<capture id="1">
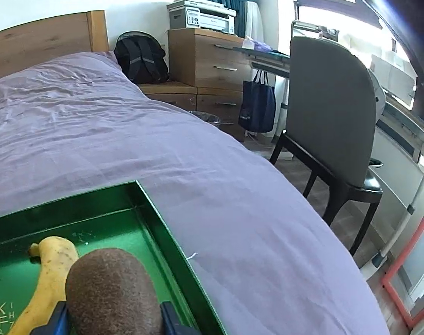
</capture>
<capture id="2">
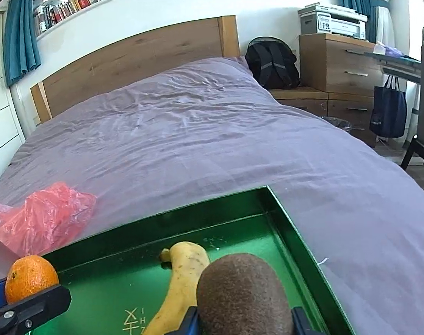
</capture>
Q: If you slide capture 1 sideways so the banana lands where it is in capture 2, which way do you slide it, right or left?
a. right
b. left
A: a
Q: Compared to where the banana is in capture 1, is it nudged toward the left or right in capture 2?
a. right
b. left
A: a
